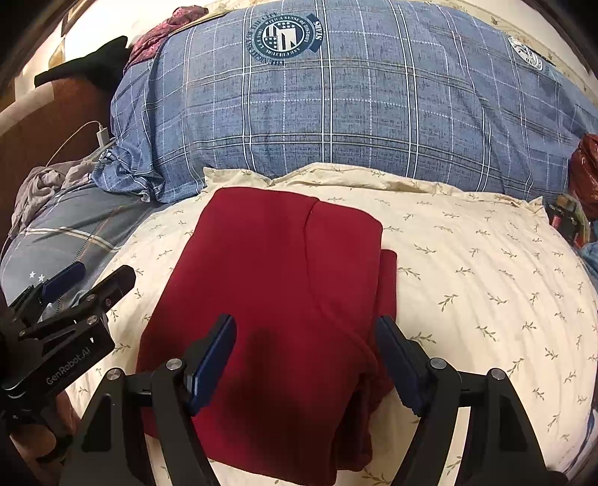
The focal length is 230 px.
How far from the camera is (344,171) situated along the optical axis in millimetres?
373

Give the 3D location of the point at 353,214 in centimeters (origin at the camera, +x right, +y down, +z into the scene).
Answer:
(4.6, -3.7, 20.5)

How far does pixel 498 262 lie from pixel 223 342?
11.99 inches

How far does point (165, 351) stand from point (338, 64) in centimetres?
47.3

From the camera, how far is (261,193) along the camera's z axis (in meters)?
0.233

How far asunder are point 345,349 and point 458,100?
1.461 feet

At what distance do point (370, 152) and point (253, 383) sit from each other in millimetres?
383

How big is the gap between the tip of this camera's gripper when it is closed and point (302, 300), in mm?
28

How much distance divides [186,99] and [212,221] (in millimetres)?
377

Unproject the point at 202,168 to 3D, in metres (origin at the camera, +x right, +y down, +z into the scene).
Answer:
(-0.210, -0.183, 0.427)

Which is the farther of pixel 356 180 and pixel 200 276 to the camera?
pixel 356 180

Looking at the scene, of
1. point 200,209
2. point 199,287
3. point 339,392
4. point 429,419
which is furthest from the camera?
point 200,209

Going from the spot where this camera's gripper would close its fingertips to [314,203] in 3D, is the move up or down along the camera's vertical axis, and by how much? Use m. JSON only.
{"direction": "up", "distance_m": 0.087}

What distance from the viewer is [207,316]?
0.503 feet

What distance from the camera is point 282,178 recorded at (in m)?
0.412

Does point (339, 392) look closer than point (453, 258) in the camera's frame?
Yes

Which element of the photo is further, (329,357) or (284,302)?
(284,302)

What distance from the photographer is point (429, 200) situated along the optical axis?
320mm

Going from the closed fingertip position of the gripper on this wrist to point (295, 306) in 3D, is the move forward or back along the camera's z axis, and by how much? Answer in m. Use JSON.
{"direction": "forward", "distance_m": 0.024}

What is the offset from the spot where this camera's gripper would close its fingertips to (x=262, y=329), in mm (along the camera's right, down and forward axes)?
(-27, 12, 13)

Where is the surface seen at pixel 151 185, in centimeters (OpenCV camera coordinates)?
(-35.8, -16.6, 44.4)

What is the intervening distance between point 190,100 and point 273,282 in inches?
18.13

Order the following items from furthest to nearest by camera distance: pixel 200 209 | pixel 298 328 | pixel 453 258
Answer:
pixel 200 209 → pixel 453 258 → pixel 298 328

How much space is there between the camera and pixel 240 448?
0.085m

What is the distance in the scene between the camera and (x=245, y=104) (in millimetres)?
359

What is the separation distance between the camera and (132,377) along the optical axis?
63 millimetres

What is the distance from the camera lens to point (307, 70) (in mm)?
319
